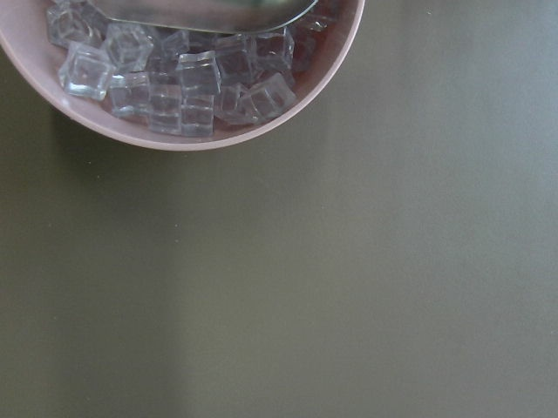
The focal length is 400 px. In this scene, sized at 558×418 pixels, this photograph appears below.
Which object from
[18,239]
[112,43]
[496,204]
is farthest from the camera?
[496,204]

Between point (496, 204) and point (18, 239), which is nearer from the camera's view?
point (18, 239)

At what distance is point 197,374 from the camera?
1.004ft

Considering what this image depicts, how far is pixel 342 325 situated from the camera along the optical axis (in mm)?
316

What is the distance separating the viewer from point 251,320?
310 mm

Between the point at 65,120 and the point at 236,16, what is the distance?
0.16 meters

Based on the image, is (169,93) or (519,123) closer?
(169,93)

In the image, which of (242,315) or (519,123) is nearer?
(242,315)

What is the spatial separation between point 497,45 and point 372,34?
0.10 m

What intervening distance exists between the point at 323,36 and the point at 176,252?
7.26 inches

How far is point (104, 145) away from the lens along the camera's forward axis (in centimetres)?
29.7

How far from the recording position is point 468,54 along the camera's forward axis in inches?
12.76

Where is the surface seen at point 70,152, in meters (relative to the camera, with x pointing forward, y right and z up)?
(0.295, -0.154, 0.040)

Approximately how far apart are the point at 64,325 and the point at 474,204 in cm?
33.0

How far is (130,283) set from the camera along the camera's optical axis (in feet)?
0.99

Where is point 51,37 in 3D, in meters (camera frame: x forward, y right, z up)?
(0.238, -0.135, 0.101)

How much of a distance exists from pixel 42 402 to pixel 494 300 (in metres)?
0.36

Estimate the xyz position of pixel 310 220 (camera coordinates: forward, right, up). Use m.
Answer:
(0.313, 0.024, -0.010)

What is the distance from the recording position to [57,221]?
0.967 feet

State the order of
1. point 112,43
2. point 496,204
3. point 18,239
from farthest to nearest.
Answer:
1. point 496,204
2. point 18,239
3. point 112,43

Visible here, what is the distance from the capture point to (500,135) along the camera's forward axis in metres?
0.33

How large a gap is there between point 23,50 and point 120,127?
0.198 feet

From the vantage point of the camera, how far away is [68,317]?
296 millimetres
